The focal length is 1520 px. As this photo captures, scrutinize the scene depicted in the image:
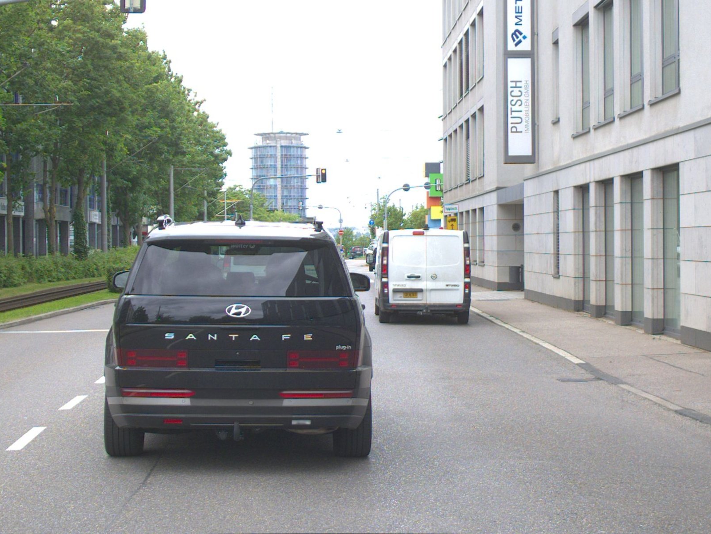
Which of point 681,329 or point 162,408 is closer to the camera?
point 162,408

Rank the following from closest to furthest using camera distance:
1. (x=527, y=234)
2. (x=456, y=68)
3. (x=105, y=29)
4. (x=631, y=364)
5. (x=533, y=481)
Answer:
(x=533, y=481) → (x=631, y=364) → (x=527, y=234) → (x=105, y=29) → (x=456, y=68)

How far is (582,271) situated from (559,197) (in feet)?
12.6

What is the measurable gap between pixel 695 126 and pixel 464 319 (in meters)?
10.4

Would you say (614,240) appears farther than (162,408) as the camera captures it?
Yes

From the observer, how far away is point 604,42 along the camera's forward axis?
1229 inches

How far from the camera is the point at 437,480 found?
1030cm

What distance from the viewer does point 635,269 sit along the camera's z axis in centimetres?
2835

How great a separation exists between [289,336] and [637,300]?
19.6 meters

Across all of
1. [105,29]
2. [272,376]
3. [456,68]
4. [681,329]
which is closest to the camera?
[272,376]

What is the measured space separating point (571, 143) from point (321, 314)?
27.4m

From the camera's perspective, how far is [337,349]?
383 inches

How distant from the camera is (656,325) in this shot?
27.5m

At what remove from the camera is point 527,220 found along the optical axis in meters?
49.0

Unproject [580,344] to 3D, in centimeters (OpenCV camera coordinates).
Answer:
(361, 123, 2445)

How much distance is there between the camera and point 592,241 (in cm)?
3374

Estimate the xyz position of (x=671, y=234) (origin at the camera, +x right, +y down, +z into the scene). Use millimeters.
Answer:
(5303, -548, 25642)

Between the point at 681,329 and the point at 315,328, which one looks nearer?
the point at 315,328

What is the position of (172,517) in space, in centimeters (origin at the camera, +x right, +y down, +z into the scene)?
(-104, 141, 863)

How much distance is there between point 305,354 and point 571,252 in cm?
2770

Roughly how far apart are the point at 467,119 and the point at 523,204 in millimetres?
16633

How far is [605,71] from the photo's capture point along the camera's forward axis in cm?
3124

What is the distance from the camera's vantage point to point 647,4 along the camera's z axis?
28281mm
